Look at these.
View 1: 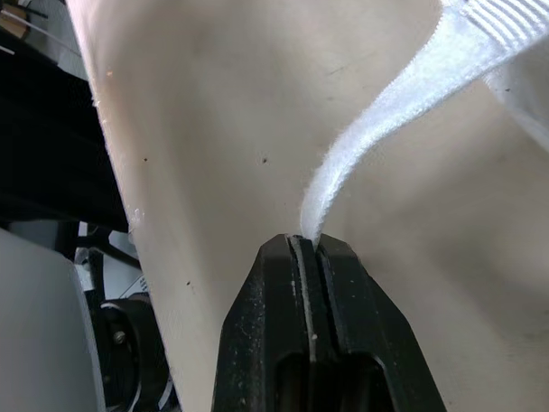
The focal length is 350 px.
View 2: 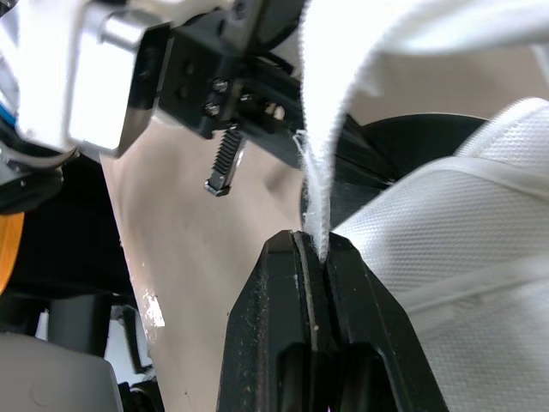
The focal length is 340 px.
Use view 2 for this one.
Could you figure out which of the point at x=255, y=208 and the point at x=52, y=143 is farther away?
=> point at x=255, y=208
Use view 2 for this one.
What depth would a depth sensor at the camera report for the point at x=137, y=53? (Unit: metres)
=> 0.092
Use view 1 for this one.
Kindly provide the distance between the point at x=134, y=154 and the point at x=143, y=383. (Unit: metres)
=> 0.170
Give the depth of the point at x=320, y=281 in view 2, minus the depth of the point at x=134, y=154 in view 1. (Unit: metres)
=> -0.118
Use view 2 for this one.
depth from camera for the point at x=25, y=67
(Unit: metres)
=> 0.090
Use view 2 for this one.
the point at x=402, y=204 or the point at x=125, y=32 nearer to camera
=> point at x=125, y=32
